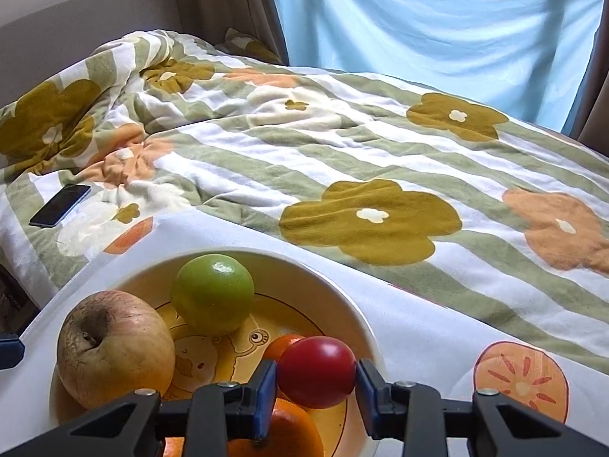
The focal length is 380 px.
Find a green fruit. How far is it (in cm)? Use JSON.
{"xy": [213, 294], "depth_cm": 21.7}
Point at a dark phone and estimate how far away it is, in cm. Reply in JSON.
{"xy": [61, 205], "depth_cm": 63.6}
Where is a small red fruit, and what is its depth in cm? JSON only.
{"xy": [317, 378], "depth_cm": 13.1}
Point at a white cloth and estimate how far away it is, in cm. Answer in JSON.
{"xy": [435, 332], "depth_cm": 25.7}
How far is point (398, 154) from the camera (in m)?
0.780
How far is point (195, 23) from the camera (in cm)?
129.9
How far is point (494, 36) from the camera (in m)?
1.011
